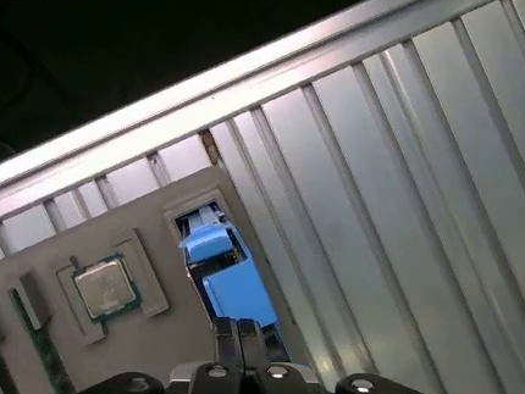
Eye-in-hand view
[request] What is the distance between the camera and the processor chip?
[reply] 0.318 m.
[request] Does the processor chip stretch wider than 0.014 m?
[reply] Yes.
